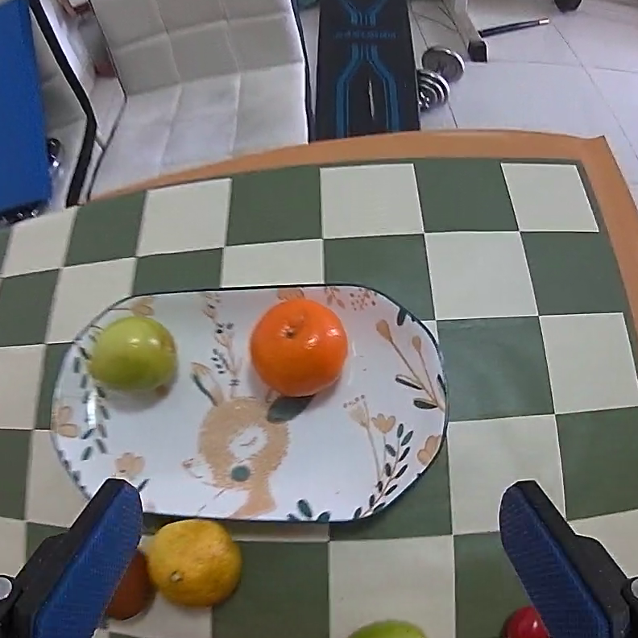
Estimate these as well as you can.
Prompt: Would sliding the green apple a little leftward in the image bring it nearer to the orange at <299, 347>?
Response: no

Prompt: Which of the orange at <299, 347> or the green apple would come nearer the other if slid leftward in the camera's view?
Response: the orange

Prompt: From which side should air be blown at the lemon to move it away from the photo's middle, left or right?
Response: right

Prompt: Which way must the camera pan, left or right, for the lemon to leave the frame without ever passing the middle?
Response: right

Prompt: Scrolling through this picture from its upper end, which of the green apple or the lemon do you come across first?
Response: the green apple

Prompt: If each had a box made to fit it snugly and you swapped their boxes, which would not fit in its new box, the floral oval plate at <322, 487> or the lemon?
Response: the floral oval plate

